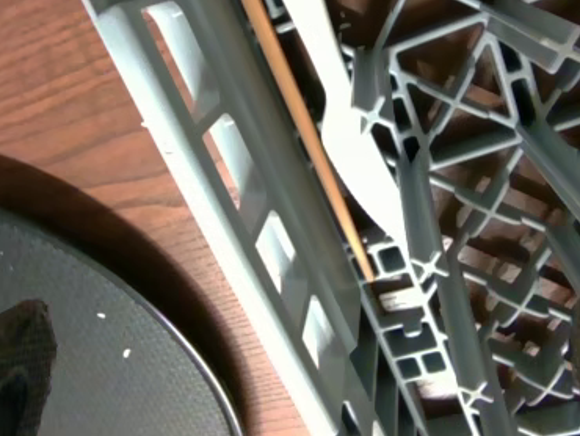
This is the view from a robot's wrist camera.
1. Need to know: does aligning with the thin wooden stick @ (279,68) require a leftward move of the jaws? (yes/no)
yes
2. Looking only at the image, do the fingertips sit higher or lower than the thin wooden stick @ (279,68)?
lower
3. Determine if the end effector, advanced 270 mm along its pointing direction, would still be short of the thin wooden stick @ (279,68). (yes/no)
no
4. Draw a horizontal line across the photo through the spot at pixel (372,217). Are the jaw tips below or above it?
below
